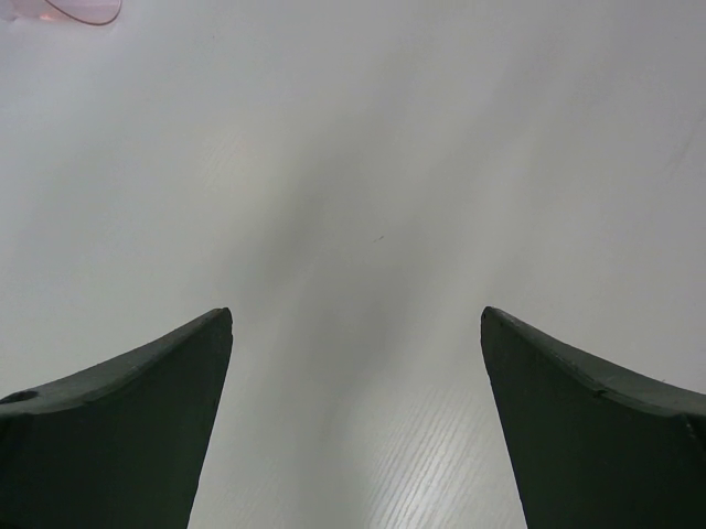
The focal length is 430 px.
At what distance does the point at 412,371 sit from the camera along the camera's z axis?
33.9cm

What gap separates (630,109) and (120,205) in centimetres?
46.2

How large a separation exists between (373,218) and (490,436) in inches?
7.73

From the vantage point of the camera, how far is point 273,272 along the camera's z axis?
0.361m

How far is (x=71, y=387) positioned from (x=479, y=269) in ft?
1.035

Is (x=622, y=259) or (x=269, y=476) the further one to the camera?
(x=622, y=259)

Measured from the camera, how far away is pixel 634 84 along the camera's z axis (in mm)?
387

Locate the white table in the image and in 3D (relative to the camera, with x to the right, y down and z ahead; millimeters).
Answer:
[441, 143], at (74, -110, 381)

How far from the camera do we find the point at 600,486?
0.076m

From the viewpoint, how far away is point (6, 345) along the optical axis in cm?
35.6

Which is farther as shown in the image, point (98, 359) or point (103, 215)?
point (103, 215)

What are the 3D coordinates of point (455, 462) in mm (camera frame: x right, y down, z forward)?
(73, 147, 324)

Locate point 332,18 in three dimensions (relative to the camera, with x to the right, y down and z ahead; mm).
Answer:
(-25, -242, 414)

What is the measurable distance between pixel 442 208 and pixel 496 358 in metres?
0.250

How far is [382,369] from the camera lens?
0.341 meters

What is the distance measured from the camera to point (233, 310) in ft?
1.165

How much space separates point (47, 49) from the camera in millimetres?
419

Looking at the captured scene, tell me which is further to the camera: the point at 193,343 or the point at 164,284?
the point at 164,284
